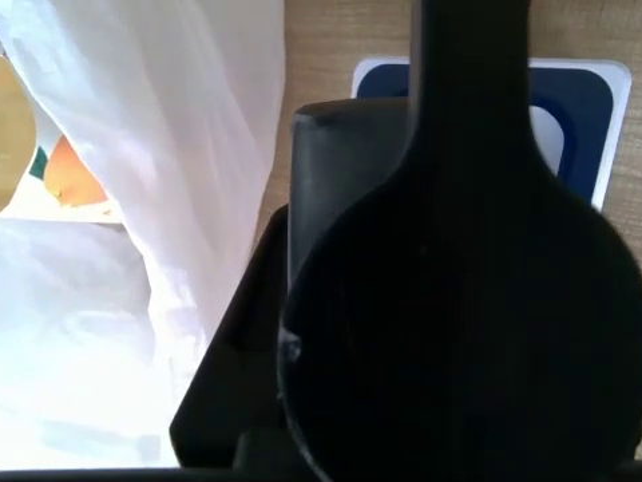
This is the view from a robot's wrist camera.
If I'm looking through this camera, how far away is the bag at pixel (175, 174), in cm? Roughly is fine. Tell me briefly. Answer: From the lens, the bag at pixel (175, 174) is about 18 cm away.
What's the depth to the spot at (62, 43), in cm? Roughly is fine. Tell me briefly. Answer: The camera sees the spot at (62, 43) at a depth of 15 cm.
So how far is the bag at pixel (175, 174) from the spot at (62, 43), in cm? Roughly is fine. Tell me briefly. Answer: The Euclidean distance from the bag at pixel (175, 174) to the spot at (62, 43) measures 6 cm.
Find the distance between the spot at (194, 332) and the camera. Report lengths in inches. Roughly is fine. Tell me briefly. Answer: In this image, the depth of the spot at (194, 332) is roughly 7 in.
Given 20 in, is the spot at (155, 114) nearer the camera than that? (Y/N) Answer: Y
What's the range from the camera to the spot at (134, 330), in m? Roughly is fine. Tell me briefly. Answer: The spot at (134, 330) has a depth from the camera of 0.26 m.
